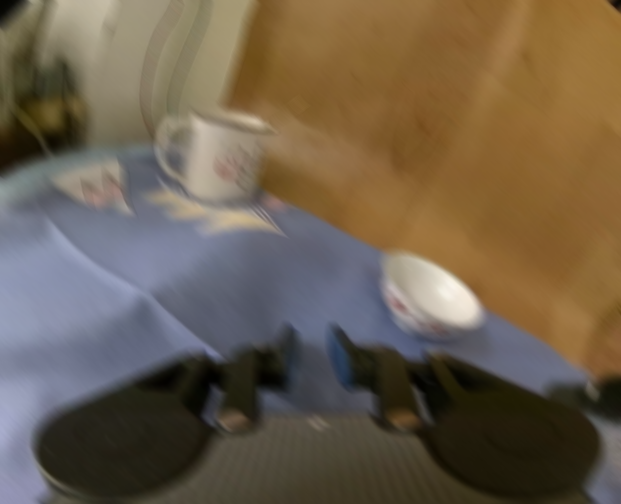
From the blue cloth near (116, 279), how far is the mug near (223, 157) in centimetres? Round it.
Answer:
The distance is about 16cm.
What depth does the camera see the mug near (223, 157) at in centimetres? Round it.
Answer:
It's roughly 25cm from the lens.
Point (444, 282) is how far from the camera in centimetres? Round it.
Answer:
Maybe 24cm.
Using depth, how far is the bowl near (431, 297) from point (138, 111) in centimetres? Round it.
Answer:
Best guess: 52cm.
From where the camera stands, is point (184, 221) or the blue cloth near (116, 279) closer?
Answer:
The blue cloth near (116, 279), I think.
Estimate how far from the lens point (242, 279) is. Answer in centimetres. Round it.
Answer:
Its depth is about 18cm.
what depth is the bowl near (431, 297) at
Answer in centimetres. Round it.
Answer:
Somewhere near 24cm.
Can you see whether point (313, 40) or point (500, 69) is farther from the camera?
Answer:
Point (313, 40) is further away.
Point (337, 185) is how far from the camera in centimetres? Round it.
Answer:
Around 36cm.
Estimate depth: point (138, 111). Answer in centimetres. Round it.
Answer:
It's 38cm away.
